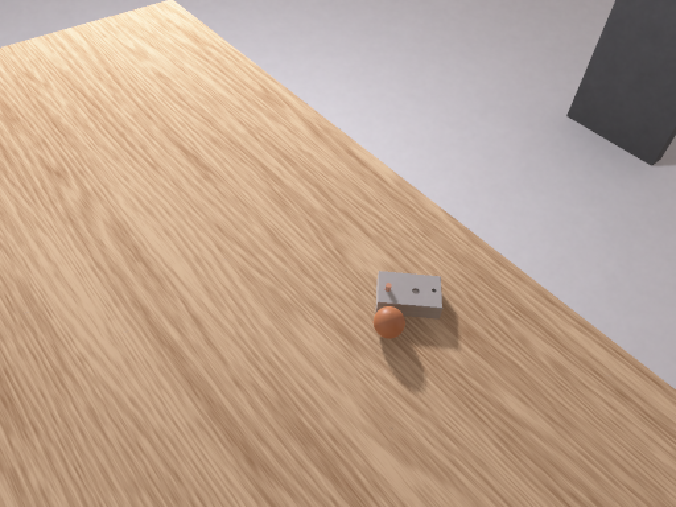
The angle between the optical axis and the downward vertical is 41°.
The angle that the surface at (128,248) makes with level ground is 0°.
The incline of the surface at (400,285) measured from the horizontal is 0°.
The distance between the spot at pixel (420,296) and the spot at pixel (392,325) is 0.05 m.
